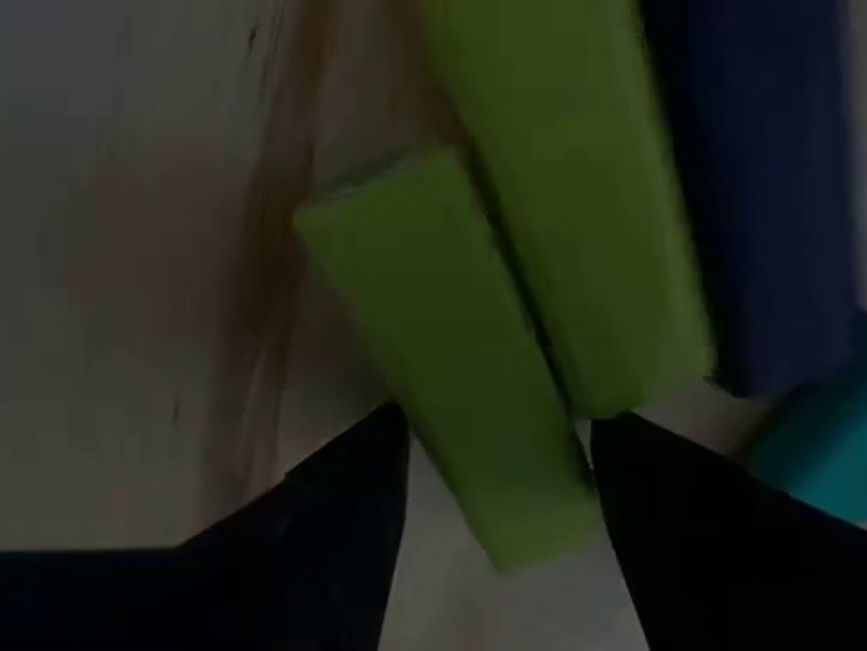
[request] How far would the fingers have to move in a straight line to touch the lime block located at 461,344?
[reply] 2.8 cm.
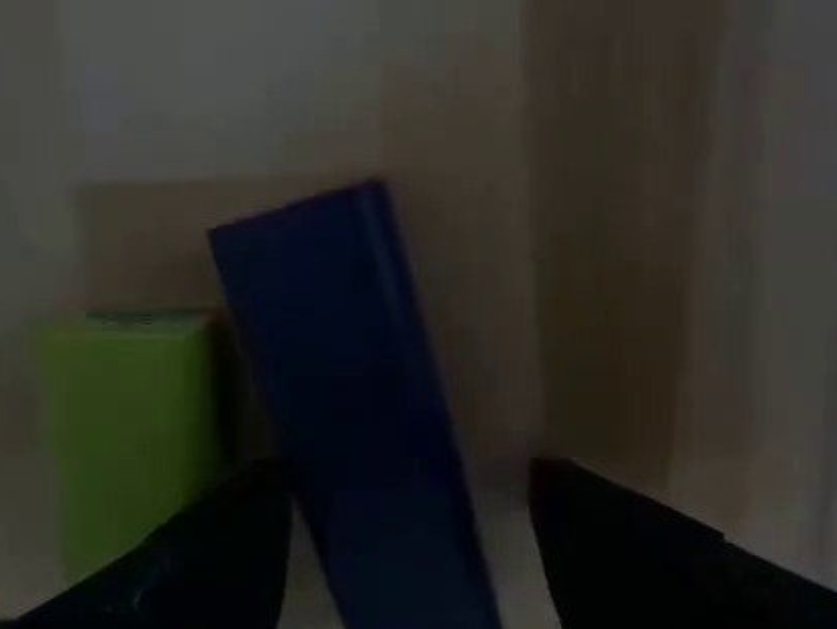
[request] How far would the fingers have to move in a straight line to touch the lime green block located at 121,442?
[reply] 4.7 cm.
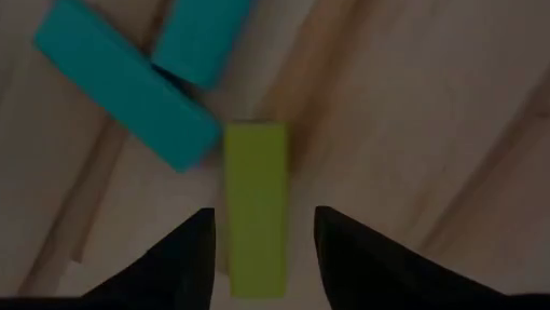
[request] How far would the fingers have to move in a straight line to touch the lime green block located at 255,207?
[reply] 2.6 cm.
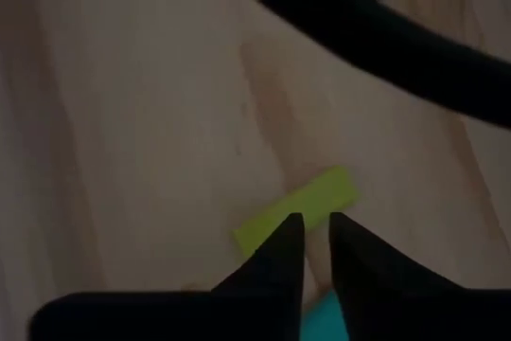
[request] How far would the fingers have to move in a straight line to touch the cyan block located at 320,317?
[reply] 9.5 cm.
